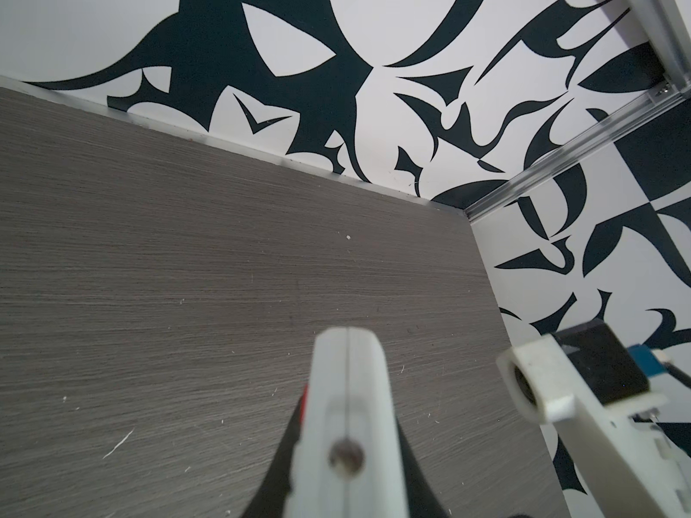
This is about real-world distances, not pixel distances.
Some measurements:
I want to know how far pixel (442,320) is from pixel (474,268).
7.8 in
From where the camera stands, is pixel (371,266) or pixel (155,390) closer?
pixel (155,390)
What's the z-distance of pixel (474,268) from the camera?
26.7 in
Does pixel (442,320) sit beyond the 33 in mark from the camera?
no
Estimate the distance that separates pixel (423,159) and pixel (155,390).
21.6 in
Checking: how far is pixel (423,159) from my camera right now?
22.9 in
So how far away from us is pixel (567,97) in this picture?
19.8 in
